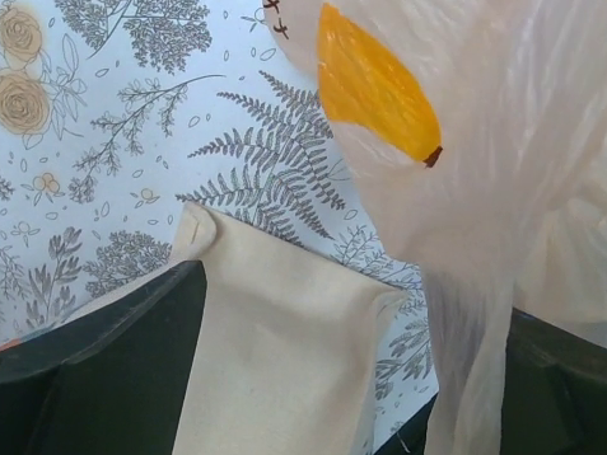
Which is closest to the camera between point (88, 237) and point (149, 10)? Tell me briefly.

Point (149, 10).

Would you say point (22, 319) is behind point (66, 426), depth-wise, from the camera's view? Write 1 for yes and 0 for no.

1

